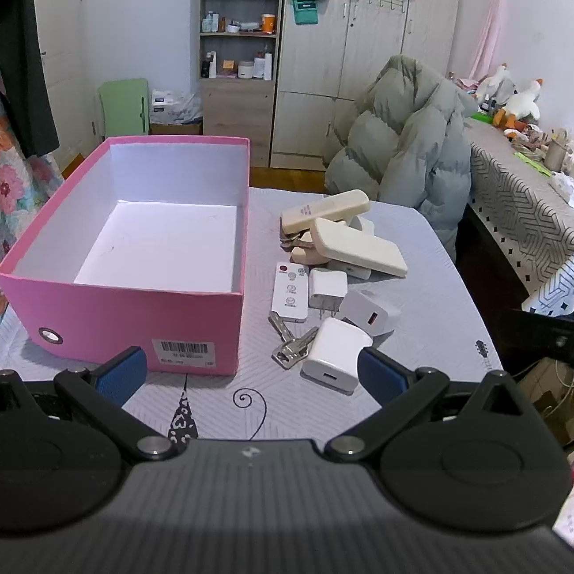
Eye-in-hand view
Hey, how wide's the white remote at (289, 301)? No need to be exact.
0.04 m

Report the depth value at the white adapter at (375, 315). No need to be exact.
0.29 m

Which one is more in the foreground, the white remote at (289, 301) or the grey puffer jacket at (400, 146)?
the white remote

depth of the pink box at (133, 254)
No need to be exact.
0.39 m

